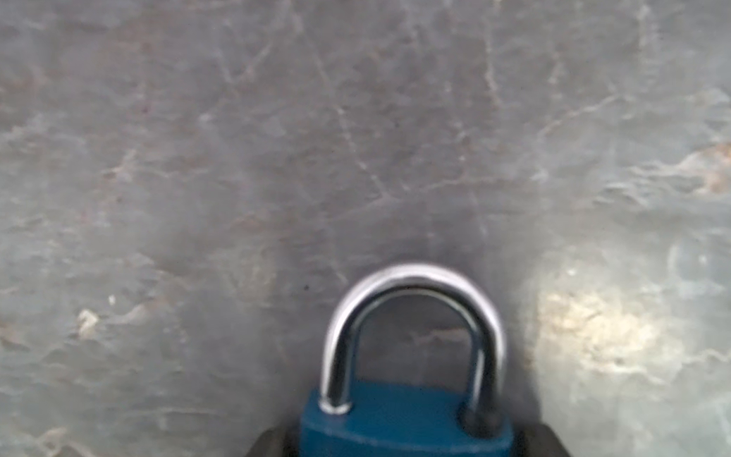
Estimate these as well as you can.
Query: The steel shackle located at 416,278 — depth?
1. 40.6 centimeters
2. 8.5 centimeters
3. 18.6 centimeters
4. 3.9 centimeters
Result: 2. 8.5 centimeters
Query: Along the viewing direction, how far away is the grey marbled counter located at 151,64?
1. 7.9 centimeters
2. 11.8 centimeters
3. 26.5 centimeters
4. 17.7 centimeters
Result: 1. 7.9 centimeters
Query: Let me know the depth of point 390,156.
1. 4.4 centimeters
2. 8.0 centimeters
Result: 2. 8.0 centimeters
